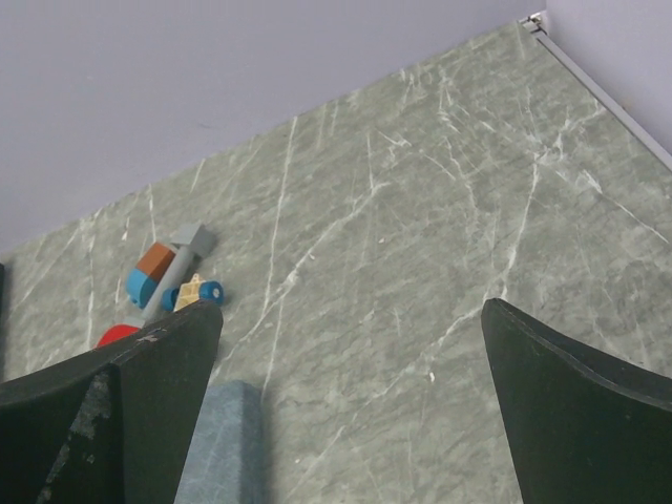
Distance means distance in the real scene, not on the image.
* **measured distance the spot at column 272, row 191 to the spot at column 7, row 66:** 0.33 m
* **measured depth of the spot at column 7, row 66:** 0.55 m
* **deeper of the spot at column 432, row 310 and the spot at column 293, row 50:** The spot at column 293, row 50
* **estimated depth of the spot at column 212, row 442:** 0.37 m
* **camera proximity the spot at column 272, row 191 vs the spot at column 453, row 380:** The spot at column 453, row 380
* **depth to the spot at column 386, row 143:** 0.55 m
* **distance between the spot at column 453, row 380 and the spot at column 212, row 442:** 0.20 m
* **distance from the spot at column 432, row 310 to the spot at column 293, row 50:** 0.38 m
